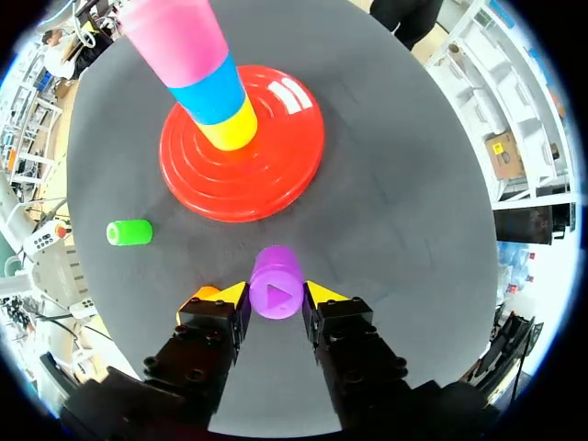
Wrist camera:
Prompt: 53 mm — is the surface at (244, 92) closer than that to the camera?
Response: No

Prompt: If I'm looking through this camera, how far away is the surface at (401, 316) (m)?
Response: 0.174 m

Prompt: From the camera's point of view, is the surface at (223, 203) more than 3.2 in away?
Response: Yes

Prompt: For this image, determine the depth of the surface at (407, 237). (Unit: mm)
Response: 176 mm

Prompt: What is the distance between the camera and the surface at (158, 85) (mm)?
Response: 192 mm

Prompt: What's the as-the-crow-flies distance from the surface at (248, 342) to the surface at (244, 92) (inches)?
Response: 9.2 in

